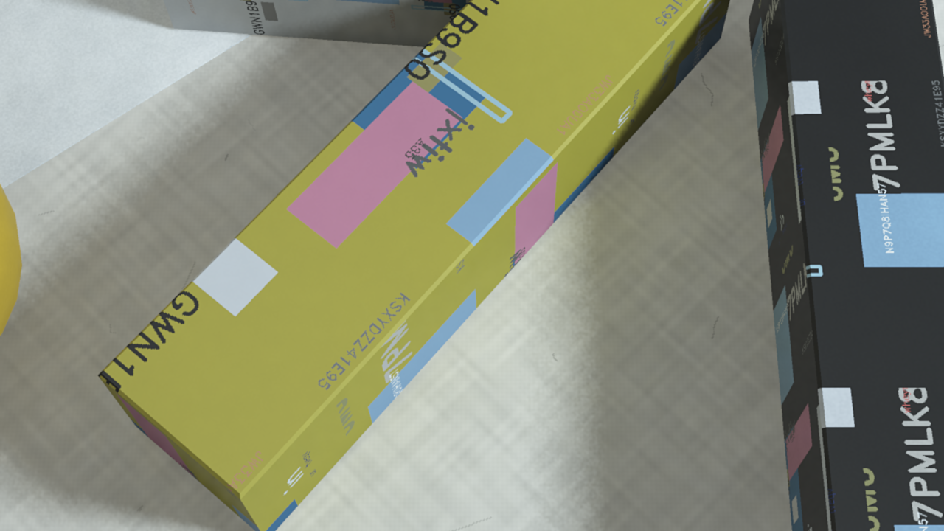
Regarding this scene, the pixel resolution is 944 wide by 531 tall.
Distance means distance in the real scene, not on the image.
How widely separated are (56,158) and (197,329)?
0.093m

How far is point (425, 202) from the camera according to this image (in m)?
0.343

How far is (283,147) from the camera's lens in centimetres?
39.5

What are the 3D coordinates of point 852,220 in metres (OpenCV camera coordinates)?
(0.088, -0.010, 0.334)

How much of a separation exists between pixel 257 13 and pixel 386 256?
0.099 meters

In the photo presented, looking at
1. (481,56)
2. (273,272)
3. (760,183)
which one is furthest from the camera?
(760,183)

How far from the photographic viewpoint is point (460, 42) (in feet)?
1.184

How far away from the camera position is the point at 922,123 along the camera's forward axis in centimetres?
34.4

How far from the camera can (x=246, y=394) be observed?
324mm

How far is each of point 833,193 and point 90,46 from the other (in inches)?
8.26

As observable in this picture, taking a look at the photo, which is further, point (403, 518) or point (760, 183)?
point (760, 183)

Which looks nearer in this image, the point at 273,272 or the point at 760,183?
the point at 273,272

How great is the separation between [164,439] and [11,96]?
0.126 m

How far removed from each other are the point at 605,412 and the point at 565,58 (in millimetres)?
89

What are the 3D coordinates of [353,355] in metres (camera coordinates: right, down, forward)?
(-0.027, 0.020, 0.327)

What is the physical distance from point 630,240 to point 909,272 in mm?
78

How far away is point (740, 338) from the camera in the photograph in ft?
1.210

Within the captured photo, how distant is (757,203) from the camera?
0.384 metres

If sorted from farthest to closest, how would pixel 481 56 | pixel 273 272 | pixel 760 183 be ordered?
pixel 760 183
pixel 481 56
pixel 273 272

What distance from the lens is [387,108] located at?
1.160 feet

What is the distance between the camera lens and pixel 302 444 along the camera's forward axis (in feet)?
1.068

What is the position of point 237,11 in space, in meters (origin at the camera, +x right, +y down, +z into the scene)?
(-0.064, -0.070, 0.398)
